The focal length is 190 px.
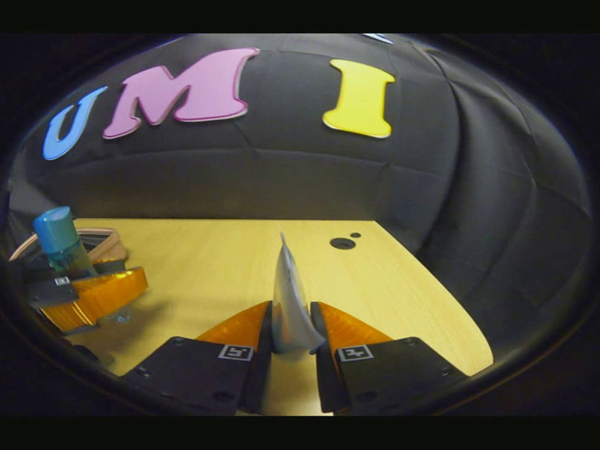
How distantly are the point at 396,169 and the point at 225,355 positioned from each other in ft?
1.651

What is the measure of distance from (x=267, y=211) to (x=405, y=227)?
0.428m

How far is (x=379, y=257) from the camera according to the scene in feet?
1.085

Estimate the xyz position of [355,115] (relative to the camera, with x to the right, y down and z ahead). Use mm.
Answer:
(119, -268, 317)

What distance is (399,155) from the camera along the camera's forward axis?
0.385 meters

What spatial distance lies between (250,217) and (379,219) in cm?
35.4

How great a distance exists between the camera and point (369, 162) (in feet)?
1.298

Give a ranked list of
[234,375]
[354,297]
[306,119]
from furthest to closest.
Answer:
1. [306,119]
2. [354,297]
3. [234,375]

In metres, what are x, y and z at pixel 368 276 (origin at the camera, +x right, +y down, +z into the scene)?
(0.108, 0.089, 0.273)

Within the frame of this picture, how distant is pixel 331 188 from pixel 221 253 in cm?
28.8

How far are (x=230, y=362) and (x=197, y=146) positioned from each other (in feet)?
1.346

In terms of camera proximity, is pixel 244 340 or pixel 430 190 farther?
pixel 430 190

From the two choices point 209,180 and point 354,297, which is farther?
point 209,180

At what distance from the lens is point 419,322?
0.558 feet

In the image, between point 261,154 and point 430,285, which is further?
point 261,154

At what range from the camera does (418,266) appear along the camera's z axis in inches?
11.93

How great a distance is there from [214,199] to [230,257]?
0.195 meters

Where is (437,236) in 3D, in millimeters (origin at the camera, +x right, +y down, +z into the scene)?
(490, 32, 530)

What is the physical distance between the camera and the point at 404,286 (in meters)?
0.247

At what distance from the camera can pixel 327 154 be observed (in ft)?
1.231

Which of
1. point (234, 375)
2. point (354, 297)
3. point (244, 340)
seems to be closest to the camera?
point (234, 375)

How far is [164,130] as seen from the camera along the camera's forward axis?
26.4cm

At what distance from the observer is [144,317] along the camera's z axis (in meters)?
0.139
